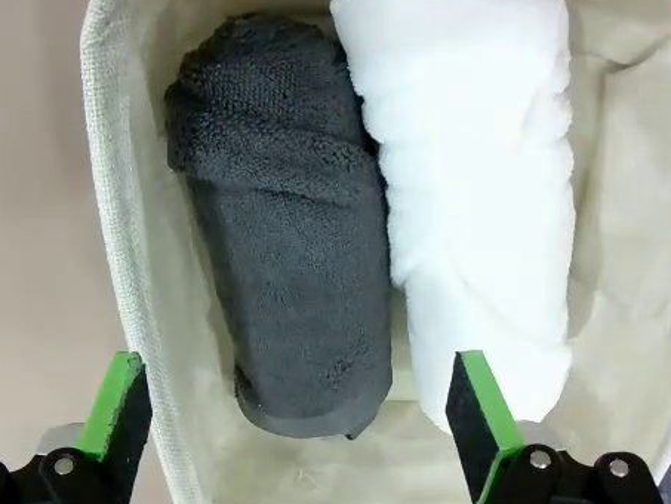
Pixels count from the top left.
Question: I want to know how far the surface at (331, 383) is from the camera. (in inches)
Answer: About 9.1 in

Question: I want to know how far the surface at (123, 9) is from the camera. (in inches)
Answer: About 5.3 in

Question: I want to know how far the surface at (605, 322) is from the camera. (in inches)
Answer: About 10.3 in

